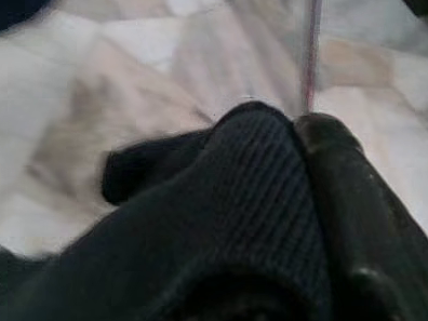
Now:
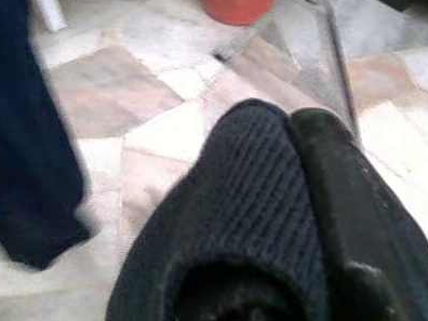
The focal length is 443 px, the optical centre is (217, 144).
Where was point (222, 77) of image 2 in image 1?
[217, 8]
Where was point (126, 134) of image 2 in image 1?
[106, 23]
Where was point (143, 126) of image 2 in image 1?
[123, 22]
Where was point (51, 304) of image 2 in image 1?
out of view
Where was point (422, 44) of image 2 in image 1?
[419, 53]
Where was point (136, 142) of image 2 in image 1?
[111, 33]
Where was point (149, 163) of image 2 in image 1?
[114, 56]
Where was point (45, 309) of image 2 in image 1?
out of view
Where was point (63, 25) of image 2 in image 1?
out of view
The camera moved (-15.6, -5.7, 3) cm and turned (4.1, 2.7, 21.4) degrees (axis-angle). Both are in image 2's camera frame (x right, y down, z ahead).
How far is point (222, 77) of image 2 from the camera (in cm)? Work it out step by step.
In image 1: (217, 8)
Lens distortion: small
With the camera's turn undone = (217, 8) rotated by (-4.1, -2.7, -21.4) degrees = (154, 54)
Disparity in x = 154 - 222 = -68 px
Pixels from centre = 154 - 217 = -63 px
Depth = (focal length * move right - pixels from centre * move ahead) / disparity = (443 * (-15.6) - (-63) * 3) / (-68) = (-6910.8 - (-189)) / (-68) = -6721.8 / (-68) = 98.9 cm
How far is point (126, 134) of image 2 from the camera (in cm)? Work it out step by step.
In image 1: (106, 23)
Lens distortion: small
With the camera's turn undone = (106, 23) rotated by (-4.1, -2.7, -21.4) degrees = (55, 107)
Disparity in x = 55 - 126 = -71 px
Pixels from centre = 55 - 217 = -162 px
Depth = (focal length * move right - pixels from centre * move ahead) / disparity = (443 * (-15.6) - (-162) * 3) / (-71) = (-6910.8 - (-486)) / (-71) = -6424.8 / (-71) = 90.5 cm
